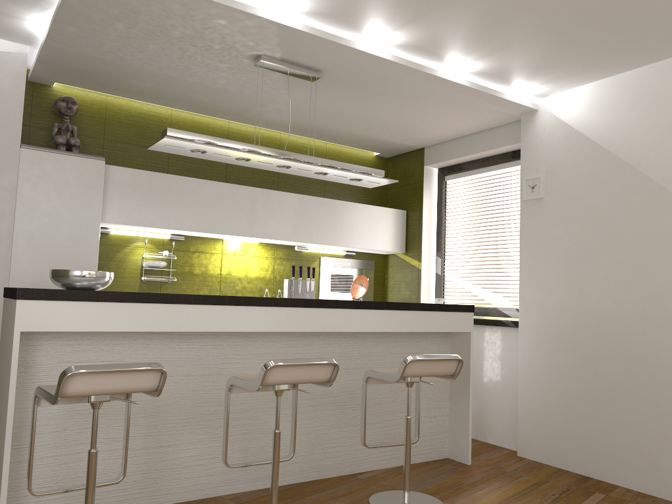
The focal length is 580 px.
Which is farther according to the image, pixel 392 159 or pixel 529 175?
pixel 392 159

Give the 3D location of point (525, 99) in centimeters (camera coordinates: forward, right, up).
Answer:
(456, 148, 119)

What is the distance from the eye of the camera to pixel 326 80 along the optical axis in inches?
161

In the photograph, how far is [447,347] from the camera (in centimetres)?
436

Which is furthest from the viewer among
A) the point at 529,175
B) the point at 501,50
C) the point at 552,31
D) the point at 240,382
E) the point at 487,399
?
the point at 487,399

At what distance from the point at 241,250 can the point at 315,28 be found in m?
2.34

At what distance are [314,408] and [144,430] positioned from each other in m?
1.07

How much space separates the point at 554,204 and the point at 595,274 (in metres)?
0.62

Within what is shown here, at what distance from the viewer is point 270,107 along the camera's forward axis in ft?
15.5

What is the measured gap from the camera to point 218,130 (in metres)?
5.14

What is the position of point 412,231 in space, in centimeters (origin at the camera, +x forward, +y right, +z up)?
(581, 76, 20)

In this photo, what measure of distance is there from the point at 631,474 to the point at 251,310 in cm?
264

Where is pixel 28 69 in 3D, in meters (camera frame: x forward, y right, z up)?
(4.32, -2.28, 1.36)

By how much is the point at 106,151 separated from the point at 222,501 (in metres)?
2.84

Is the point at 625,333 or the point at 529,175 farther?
the point at 529,175

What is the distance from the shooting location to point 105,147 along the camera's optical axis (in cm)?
460

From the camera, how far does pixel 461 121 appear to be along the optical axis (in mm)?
4894

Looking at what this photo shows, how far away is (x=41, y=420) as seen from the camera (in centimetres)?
282

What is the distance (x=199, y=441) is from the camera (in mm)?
3257

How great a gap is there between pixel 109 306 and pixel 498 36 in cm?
269

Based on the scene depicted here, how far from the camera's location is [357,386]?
3.88 m

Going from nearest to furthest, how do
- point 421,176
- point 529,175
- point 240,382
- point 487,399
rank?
point 240,382
point 529,175
point 487,399
point 421,176

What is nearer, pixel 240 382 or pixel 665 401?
pixel 240 382
